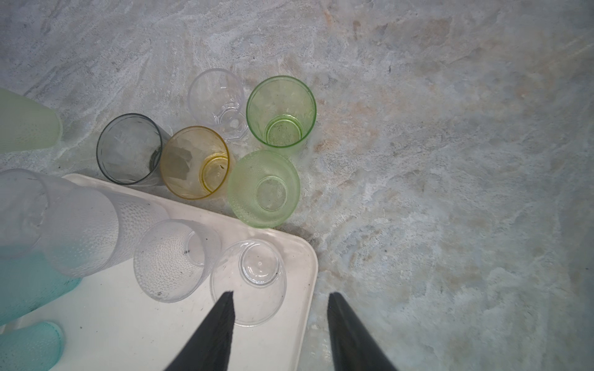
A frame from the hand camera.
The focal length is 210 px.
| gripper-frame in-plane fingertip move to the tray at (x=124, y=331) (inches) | 8.1 to the left and 7.8 down |
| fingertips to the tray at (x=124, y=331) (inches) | 12.0 |
